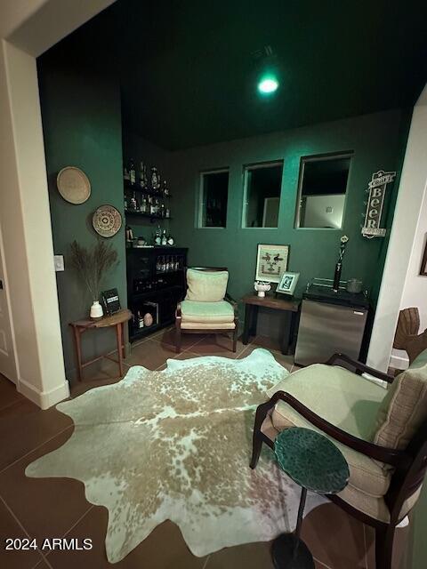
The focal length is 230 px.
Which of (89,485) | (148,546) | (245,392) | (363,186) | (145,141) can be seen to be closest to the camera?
(148,546)

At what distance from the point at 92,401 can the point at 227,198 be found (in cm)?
306

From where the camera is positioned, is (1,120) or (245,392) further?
(245,392)

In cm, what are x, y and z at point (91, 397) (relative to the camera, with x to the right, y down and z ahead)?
(-107, 99, 202)

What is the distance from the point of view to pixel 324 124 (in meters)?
2.76

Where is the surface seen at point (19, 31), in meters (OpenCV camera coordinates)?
(-1.12, -1.45, 1.33)

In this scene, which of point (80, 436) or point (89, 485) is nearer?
point (89, 485)

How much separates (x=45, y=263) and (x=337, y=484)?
211 cm

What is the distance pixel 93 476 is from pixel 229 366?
4.94ft

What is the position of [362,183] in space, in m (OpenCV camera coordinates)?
(1.74, -1.18, 2.69)

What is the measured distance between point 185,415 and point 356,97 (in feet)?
10.8

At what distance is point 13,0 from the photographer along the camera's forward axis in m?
1.27

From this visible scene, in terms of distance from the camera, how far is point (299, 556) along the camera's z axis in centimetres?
105

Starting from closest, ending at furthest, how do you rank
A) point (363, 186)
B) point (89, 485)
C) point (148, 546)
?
point (148, 546) < point (89, 485) < point (363, 186)

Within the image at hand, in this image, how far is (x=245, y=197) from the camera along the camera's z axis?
3461 mm

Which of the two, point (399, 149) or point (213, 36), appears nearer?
point (213, 36)

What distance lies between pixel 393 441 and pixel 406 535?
2.21ft

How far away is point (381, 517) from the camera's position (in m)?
0.93

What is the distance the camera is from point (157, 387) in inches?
85.9

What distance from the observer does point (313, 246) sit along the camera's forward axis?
304cm

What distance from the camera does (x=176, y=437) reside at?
1.65 metres

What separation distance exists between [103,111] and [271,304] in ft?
8.72

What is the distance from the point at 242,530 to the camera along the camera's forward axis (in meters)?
1.15
